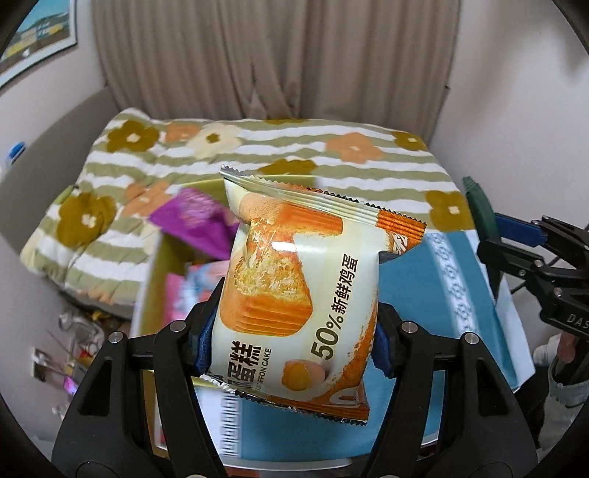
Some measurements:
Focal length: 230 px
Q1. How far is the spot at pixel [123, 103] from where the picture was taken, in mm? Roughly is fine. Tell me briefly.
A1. Depth: 976 millimetres.

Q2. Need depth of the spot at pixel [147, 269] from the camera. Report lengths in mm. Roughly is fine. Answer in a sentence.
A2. It's 263 millimetres away.

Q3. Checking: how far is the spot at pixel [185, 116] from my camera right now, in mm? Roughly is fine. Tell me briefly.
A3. About 1241 millimetres from the camera.

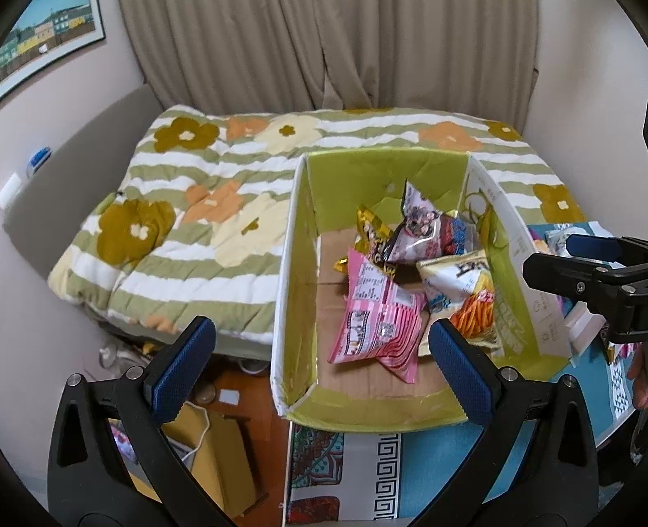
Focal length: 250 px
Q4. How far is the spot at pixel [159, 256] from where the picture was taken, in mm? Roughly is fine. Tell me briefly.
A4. Depth: 651 millimetres.

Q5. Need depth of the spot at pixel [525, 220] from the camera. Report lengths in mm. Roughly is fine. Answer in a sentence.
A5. It's 610 millimetres away.

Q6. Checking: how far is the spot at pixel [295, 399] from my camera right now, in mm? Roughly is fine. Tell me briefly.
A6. About 185 millimetres from the camera.

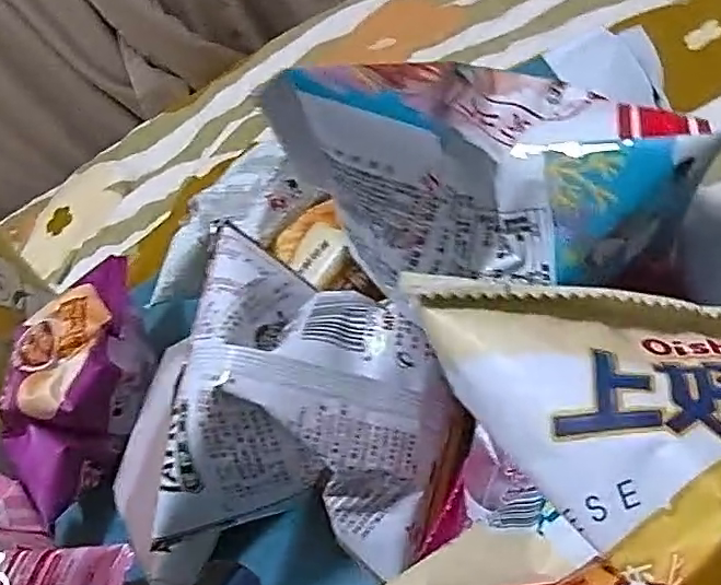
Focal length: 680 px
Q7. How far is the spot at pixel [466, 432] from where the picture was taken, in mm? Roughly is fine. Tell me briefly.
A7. Depth: 208 millimetres.

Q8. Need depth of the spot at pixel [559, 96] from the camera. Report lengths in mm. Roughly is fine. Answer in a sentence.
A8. It's 179 millimetres away.

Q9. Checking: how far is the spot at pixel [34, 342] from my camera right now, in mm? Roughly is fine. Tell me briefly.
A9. About 341 millimetres from the camera.

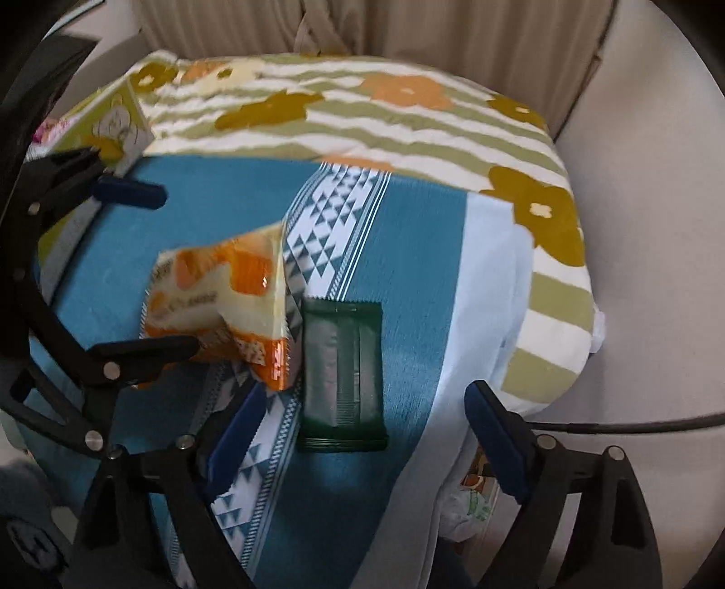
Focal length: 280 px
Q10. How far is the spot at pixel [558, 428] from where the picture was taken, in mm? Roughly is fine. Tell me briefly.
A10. Depth: 376 millimetres.

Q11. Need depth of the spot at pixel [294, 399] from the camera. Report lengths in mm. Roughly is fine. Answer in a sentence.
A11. It's 161 millimetres away.

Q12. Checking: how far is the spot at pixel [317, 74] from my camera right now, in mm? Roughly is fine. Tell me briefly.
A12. About 666 millimetres from the camera.

